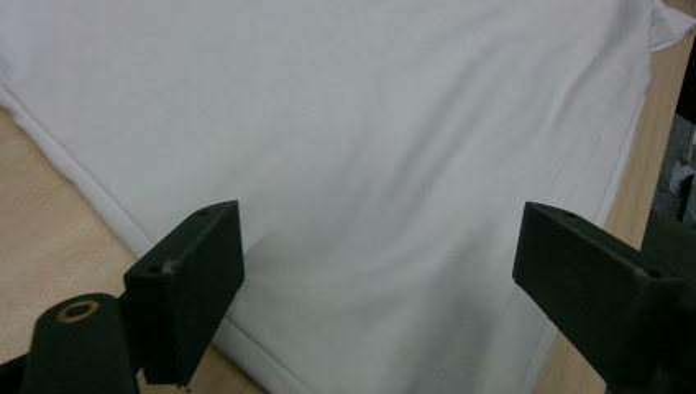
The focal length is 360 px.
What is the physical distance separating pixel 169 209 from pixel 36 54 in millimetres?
84

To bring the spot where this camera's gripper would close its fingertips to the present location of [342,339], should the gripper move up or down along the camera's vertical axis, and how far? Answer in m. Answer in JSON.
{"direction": "down", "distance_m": 0.033}

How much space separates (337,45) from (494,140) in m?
0.084

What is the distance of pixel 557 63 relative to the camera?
194 millimetres

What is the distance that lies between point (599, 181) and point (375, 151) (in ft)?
0.328

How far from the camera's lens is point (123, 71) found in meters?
0.134

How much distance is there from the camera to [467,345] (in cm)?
10.7

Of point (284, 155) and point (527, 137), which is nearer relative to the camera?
point (284, 155)

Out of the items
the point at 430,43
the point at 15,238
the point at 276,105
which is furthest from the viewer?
the point at 430,43

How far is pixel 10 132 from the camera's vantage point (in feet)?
0.372

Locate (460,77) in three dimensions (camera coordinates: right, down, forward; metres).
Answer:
(0.054, -0.057, 0.171)

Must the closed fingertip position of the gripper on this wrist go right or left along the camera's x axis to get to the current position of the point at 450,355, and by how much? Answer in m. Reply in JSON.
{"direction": "right", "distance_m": 0.020}

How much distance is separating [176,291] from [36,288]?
6.1cm

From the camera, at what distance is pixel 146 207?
0.360ft

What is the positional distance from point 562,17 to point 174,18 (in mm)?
222

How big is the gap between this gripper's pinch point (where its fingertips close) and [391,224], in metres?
0.011

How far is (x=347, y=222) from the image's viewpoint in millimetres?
120

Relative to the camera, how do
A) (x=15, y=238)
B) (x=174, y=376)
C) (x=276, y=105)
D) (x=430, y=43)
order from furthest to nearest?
(x=430, y=43), (x=276, y=105), (x=15, y=238), (x=174, y=376)

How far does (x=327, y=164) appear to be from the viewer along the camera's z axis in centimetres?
13.1

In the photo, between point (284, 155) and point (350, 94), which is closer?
point (284, 155)

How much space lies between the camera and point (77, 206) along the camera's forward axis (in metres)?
0.106

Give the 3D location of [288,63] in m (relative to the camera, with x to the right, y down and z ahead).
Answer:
(-0.026, -0.058, 0.154)

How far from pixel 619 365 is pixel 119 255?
123mm

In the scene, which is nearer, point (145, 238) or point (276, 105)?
point (145, 238)

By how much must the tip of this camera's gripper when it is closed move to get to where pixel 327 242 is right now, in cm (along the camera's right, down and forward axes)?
(-1.6, 0.7, 0.2)

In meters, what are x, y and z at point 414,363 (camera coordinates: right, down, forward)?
(0.019, 0.047, 0.101)

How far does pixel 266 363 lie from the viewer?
9.5 cm
